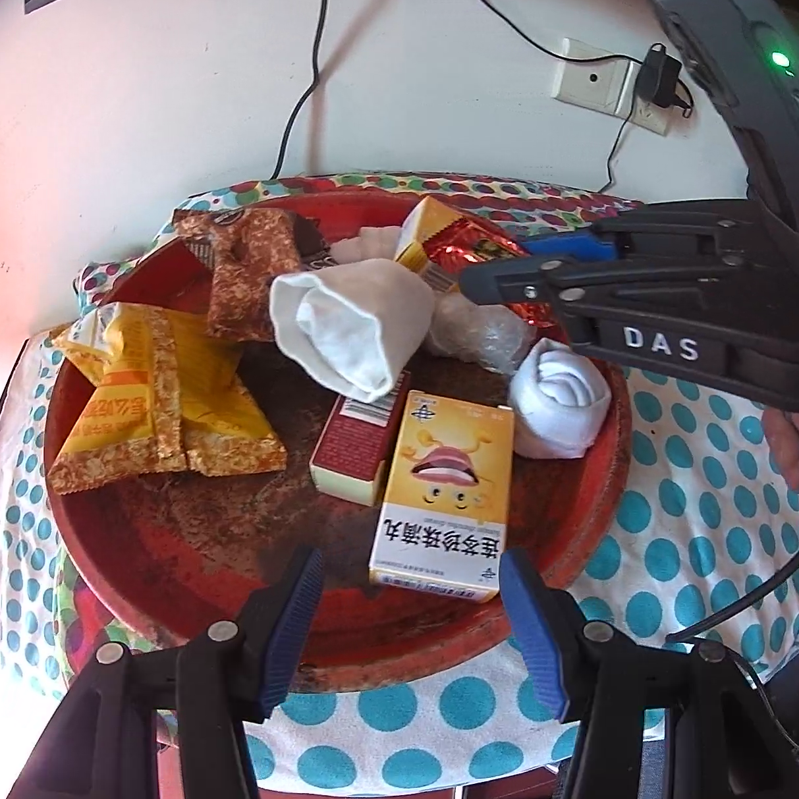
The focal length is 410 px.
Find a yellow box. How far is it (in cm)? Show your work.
Position in the image: (443, 516)
Edges: (387, 485), (508, 506)
Size in pixels = √((508 − 387)² + (506 − 485)²) = 123 px
True size ≈ 5.0 cm
Distance = focal length × true size / size in pixels = 410 × 5.0 / 123 = 16.7 cm
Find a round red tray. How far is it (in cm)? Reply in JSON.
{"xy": [172, 552], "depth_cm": 16.6}
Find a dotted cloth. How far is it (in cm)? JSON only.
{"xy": [707, 522], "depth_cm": 19.5}
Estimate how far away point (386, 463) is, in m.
0.177
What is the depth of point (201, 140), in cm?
29.9
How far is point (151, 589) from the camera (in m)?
0.151
